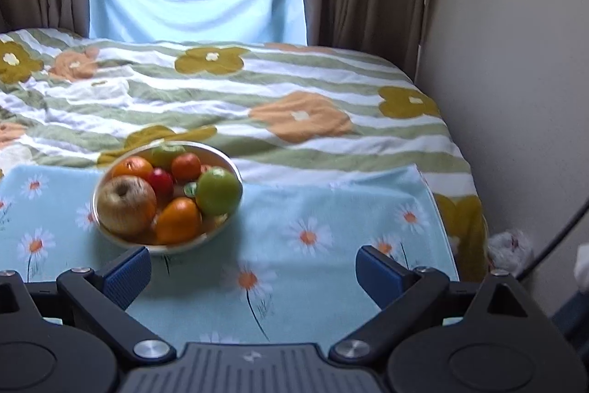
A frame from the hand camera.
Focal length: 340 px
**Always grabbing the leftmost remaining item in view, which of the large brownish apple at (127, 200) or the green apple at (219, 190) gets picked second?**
the green apple

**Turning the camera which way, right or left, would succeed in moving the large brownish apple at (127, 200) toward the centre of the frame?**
left

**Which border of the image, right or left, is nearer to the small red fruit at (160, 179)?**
left

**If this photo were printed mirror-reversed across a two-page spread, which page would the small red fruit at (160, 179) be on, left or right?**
right

